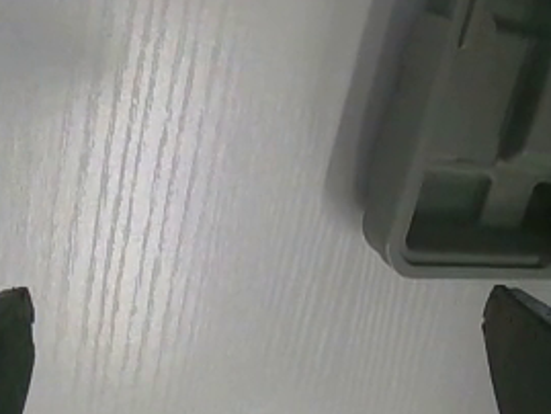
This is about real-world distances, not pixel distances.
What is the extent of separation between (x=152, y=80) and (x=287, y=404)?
125 millimetres

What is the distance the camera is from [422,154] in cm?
23.6

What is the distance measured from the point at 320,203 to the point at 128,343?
0.237ft

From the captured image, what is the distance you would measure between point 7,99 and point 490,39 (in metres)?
0.140

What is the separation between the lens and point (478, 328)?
1.009 feet

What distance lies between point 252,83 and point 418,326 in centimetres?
12.0

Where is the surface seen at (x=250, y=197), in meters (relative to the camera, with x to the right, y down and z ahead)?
(-0.008, -0.003, 0.234)

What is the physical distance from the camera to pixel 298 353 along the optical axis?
26.5cm

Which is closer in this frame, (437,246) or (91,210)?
(91,210)

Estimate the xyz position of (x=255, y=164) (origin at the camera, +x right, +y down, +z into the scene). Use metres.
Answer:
(-0.007, -0.012, 0.231)

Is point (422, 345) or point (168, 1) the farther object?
point (422, 345)

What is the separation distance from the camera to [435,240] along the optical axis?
26.0 cm

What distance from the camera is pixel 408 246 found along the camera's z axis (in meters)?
0.252

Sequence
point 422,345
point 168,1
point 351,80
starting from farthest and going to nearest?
point 422,345 → point 351,80 → point 168,1

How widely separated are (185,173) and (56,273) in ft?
0.145

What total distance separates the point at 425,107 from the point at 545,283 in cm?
12.5

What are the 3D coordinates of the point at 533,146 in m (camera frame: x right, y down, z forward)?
(0.084, -0.020, 0.262)

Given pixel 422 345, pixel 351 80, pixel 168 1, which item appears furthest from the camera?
pixel 422 345

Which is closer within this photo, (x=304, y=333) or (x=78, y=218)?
(x=78, y=218)

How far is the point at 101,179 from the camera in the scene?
208mm

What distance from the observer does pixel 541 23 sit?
0.815ft

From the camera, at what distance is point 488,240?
27.5cm

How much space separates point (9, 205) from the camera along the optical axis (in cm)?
19.8
